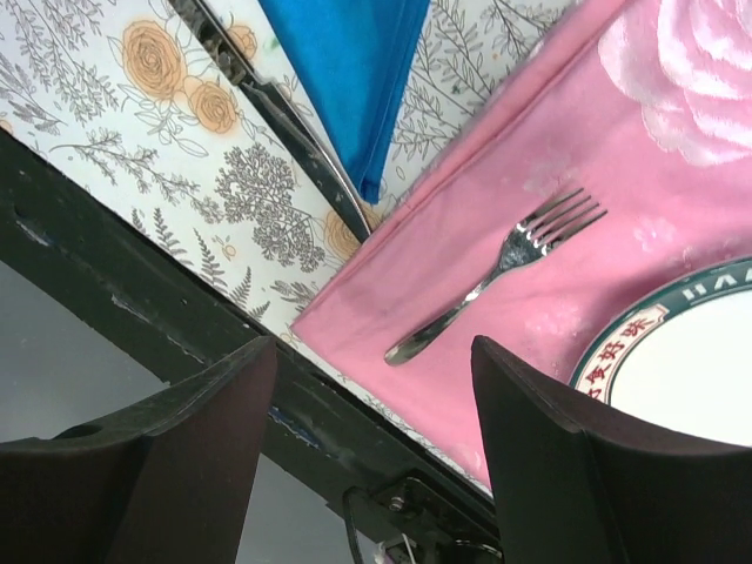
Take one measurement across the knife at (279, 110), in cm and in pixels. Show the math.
True size ≈ 1.8 cm
Edge pixels: (266, 121), (291, 101)
Apparent size = sqrt((291 - 266)^2 + (121 - 101)^2) = 32 px
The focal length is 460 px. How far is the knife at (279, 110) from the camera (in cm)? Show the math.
Depth = focal length * true size / apparent size = 460 * 1.8 / 32 = 25.9 cm
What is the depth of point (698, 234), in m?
0.21
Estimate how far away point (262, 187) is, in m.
0.27
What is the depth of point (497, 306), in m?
0.26
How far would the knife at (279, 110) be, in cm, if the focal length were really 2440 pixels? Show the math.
Depth = focal length * true size / apparent size = 2440 * 1.8 / 32 = 137.2 cm
